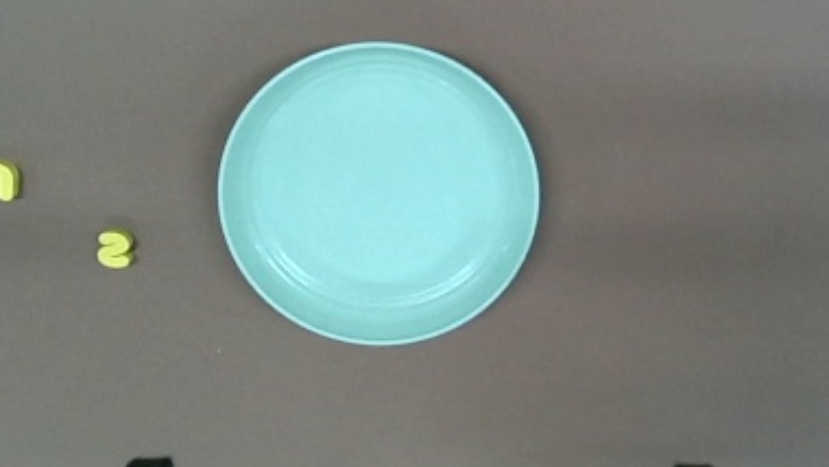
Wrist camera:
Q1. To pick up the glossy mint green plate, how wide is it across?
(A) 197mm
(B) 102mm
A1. A

